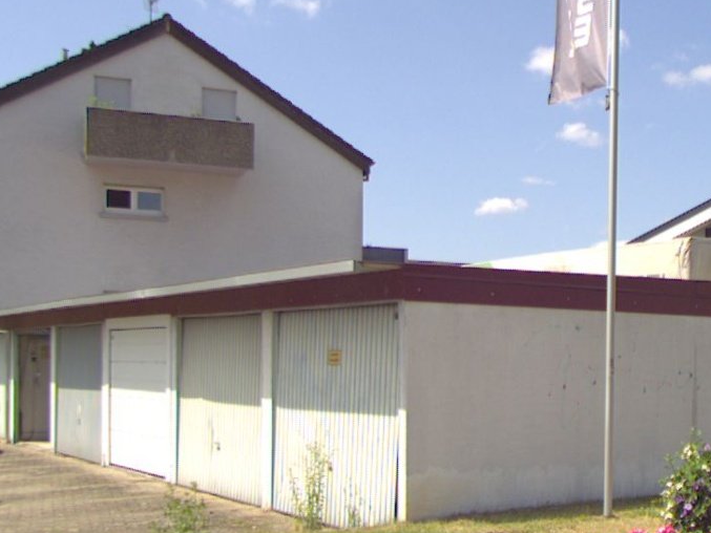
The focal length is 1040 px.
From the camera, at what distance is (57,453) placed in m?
18.2

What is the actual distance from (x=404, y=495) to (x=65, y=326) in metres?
10.7

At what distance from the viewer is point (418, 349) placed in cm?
938

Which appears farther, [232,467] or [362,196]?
[362,196]

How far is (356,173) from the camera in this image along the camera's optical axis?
1212 inches

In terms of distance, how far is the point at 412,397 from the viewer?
9.32 m

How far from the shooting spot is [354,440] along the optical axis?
10.1m

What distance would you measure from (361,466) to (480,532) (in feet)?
5.99

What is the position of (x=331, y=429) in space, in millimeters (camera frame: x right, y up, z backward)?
(-231, -1580, -10490)

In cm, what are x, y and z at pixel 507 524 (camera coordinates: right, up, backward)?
(128, -209, -857)

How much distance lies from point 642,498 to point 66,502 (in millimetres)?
6466

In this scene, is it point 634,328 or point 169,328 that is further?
point 169,328

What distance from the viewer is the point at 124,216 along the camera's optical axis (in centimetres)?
2894

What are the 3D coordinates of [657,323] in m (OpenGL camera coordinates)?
(3.29, -0.58, -11.05)

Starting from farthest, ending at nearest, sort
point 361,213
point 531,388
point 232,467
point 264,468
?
point 361,213 > point 232,467 > point 264,468 > point 531,388

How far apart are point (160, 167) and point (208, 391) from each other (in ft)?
55.4

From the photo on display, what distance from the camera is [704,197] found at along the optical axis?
945 inches

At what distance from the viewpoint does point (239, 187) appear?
29.8m

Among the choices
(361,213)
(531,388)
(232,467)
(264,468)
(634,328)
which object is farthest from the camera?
(361,213)

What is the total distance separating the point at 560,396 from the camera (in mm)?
10219

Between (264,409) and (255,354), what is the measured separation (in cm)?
70

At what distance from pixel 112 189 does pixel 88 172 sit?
389cm
